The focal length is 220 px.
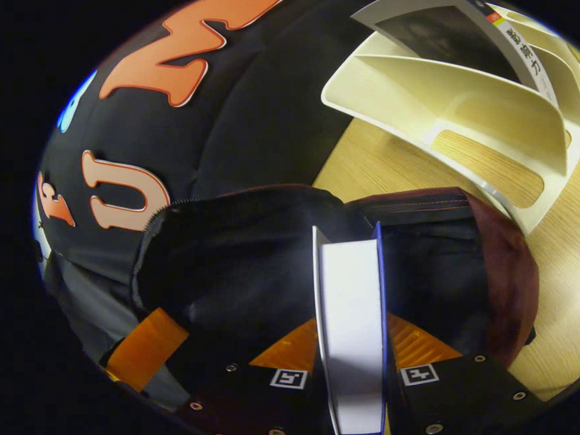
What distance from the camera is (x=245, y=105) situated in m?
0.384

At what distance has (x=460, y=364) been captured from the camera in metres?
0.044

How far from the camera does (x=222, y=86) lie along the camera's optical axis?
33.7cm

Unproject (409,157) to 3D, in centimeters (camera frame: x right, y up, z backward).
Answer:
(19.3, 11.7, -30.1)

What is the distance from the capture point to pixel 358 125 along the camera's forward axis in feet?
1.526

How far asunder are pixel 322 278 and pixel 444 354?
7.9cm

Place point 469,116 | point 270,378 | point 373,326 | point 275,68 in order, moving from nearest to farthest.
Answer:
point 270,378
point 373,326
point 469,116
point 275,68

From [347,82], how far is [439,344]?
11.52 inches

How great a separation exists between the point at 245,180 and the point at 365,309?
452mm

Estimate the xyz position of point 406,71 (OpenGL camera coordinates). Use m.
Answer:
(0.128, 0.217, -0.180)

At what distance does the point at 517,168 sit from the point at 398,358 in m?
0.253

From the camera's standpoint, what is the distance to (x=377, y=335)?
0.086 metres

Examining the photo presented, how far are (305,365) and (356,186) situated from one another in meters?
0.397

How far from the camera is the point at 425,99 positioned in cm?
21.3

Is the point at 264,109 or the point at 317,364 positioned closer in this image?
the point at 317,364

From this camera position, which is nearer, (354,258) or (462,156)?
(354,258)

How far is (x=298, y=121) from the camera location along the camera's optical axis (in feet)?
1.481

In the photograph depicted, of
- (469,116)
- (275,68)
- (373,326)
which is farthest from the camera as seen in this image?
(275,68)

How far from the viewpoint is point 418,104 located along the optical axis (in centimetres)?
22.1

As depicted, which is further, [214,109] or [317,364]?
[214,109]

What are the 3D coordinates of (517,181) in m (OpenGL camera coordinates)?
(0.241, 0.050, -0.127)

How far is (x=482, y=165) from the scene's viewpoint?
0.568ft
